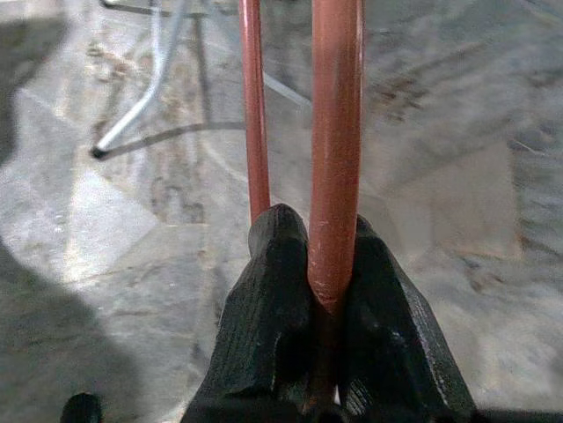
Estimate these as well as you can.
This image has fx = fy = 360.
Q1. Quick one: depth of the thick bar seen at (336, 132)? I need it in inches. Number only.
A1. 2.3

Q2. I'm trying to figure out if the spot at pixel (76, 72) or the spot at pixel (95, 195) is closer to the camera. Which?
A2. spot at pixel (95, 195)

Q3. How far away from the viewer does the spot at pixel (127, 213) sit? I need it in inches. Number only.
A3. 32.3

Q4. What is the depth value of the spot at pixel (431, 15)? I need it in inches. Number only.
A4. 44.0

